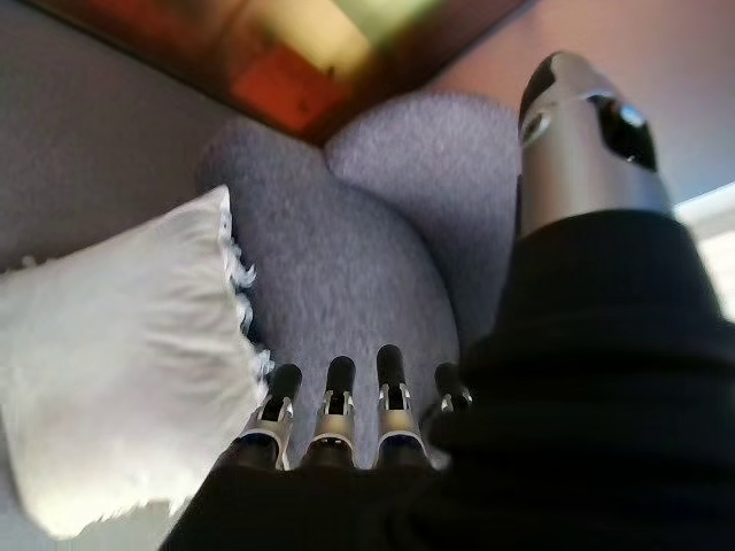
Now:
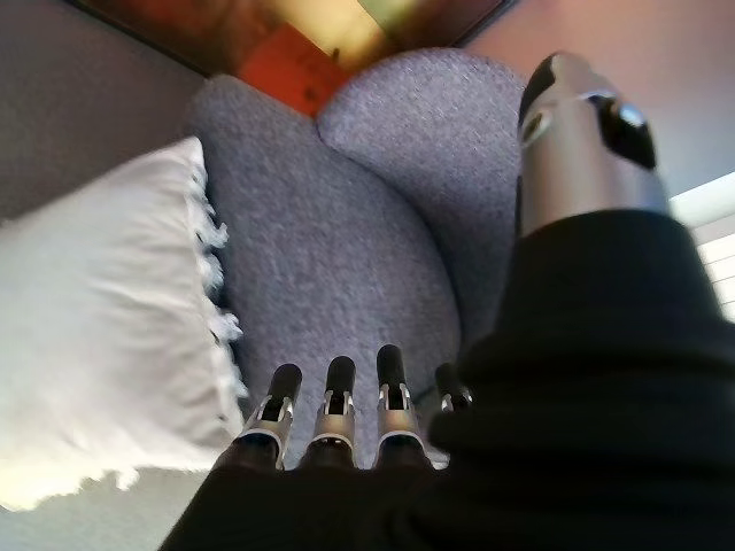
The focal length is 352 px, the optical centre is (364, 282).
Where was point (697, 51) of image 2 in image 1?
[672, 80]
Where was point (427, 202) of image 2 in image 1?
[425, 222]
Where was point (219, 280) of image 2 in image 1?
[250, 316]
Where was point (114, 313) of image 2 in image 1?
[167, 363]
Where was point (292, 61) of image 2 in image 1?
[287, 78]
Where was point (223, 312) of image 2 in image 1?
[259, 349]
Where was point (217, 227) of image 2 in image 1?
[247, 269]
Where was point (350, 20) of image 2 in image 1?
[344, 38]
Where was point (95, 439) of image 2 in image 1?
[155, 477]
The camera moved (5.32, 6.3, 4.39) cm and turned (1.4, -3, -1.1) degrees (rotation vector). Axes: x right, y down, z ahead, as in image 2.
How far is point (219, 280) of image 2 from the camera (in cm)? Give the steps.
Same point in image 1: (250, 316)
Lens distortion: small
Without the rotation = (250, 316) rotated by (-1.4, 3, 1.1) degrees = (269, 322)
Parallax in x = 269 - 219 = 50 px
Pixels from centre = 269 - 364 = -95 px
Depth = (focal length * move right - pixels from centre * move ahead) / parallax = (352 * 5.32 - (-95) * 4.39) / 50 = (1872.64 - (-417.05)) / 50 = 2289.69 / 50 = 45.8 cm
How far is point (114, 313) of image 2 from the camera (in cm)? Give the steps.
Same point in image 1: (167, 363)
Lens distortion: small
Without the rotation = (167, 363) rotated by (-1.4, 3, 1.1) degrees = (188, 366)
Parallax in x = 188 - 114 = 74 px
Pixels from centre = 188 - 364 = -176 px
Depth = (focal length * move right - pixels from centre * move ahead) / parallax = (352 * 5.32 - (-176) * 4.39) / 74 = (1872.64 - (-772.64)) / 74 = 2645.28 / 74 = 35.7 cm
